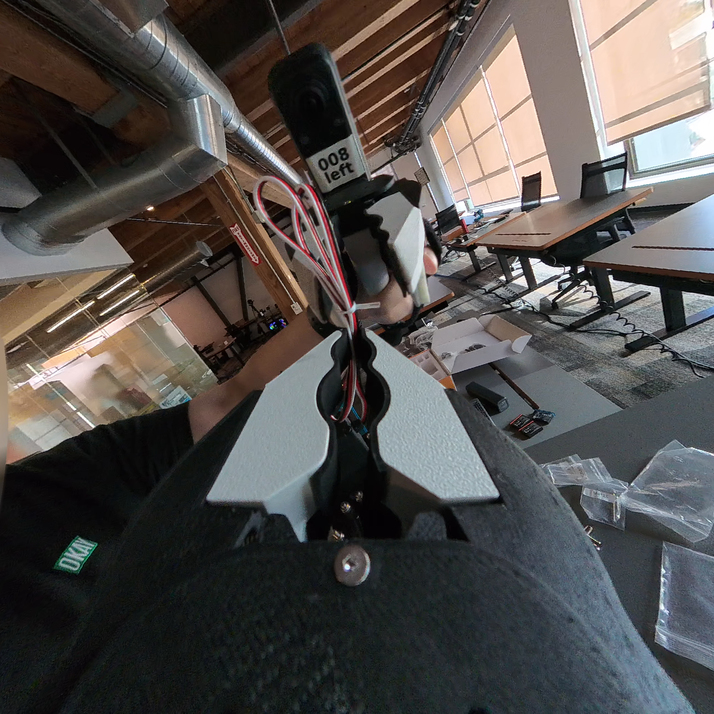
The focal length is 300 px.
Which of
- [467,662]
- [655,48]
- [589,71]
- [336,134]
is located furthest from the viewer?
[589,71]

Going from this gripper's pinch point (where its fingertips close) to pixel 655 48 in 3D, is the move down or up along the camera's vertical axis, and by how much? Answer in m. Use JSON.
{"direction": "up", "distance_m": 2.866}

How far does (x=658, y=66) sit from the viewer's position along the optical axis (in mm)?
2840

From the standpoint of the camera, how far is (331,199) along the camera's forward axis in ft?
0.76

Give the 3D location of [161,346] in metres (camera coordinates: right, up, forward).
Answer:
(-2.185, 0.119, 3.356)

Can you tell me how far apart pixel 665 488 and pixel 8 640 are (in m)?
0.65

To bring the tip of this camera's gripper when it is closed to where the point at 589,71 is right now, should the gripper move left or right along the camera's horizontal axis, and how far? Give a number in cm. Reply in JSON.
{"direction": "right", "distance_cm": 260.7}

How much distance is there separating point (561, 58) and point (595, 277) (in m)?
3.27

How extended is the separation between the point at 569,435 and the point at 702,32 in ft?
14.10

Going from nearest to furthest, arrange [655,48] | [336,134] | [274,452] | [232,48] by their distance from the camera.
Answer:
[274,452]
[336,134]
[232,48]
[655,48]

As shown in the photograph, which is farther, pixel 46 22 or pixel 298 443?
pixel 46 22

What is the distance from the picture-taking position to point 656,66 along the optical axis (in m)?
2.86

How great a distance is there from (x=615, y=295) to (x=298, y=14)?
3.40 metres

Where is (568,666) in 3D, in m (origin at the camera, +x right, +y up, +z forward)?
(0.028, -0.041, 0.040)

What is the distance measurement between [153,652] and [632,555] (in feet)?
1.41

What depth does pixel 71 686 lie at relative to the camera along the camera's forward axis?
41 millimetres

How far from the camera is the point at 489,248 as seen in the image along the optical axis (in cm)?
305.1

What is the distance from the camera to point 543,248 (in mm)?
2088

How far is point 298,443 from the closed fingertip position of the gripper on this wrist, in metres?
0.09

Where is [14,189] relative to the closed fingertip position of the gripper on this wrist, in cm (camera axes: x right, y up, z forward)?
(-292.2, 141.8, 240.6)

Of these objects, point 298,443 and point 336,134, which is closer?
point 298,443

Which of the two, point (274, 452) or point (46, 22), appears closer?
point (274, 452)

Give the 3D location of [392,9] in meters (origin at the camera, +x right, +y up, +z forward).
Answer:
(0.365, 3.613, 3.114)

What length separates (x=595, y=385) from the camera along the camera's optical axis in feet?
5.94

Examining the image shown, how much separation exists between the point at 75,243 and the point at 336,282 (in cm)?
361.0

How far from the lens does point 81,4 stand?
1230mm

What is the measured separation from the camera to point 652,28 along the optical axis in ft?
9.01
